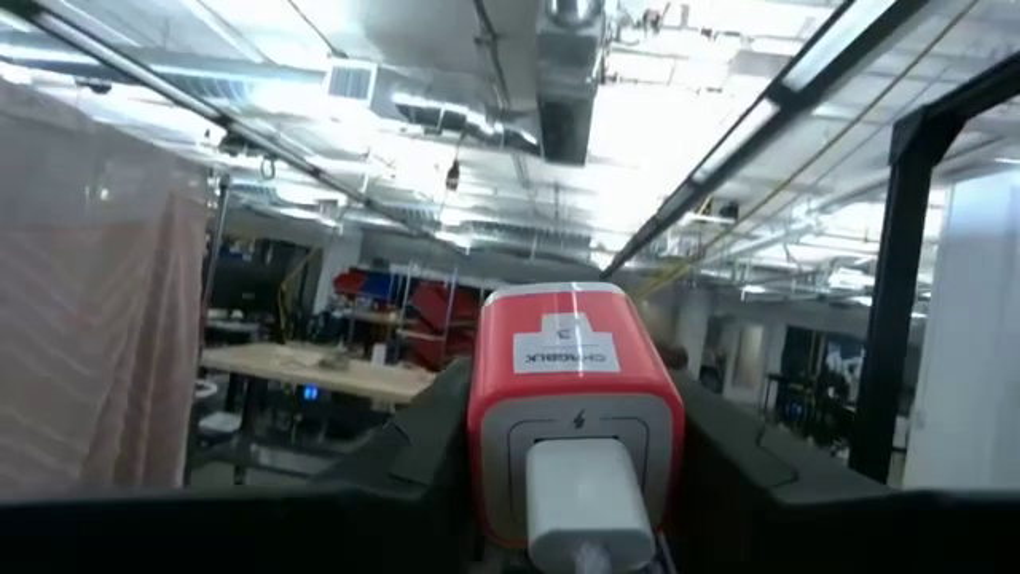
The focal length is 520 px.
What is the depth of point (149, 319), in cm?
119.6
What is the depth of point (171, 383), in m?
1.227
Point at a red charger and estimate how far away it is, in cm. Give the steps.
Pixel: (571, 381)
Edges: (468, 421), (679, 399)
Size in the image = sqrt((679 - 468)^2 + (421 - 399)^2) = 212 px
True size: about 2.9 cm
Distance = focal length * true size / size in the image = 520 * 2.9 / 212 = 7.1 cm
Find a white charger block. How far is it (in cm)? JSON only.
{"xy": [585, 503], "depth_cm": 5.9}
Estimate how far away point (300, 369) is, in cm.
269.7
